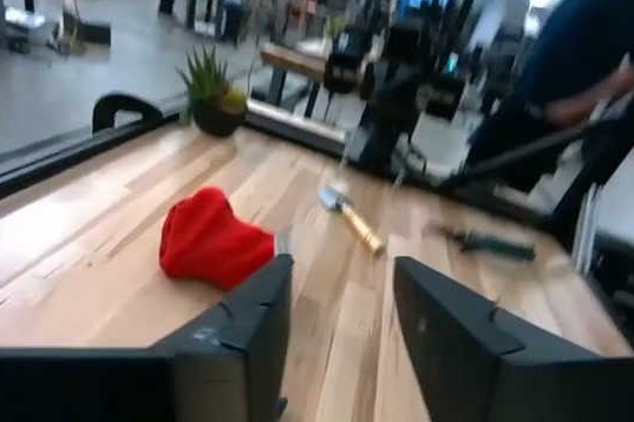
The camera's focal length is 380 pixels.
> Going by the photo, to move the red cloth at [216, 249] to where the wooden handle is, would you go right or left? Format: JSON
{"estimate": "right"}
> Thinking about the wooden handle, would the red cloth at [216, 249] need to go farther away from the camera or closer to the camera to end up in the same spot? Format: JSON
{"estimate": "farther"}
